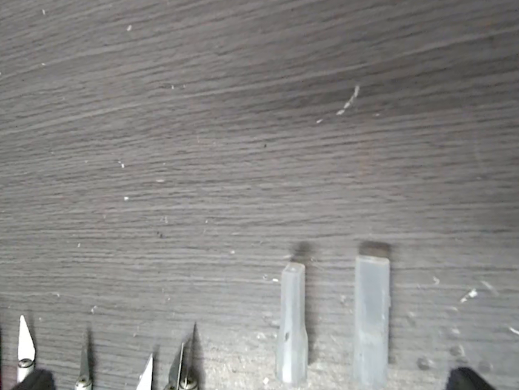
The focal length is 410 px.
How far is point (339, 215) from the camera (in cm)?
15.2
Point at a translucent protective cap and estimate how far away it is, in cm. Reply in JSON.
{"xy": [293, 330], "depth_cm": 15.8}
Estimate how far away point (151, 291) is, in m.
0.194
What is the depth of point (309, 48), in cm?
15.1
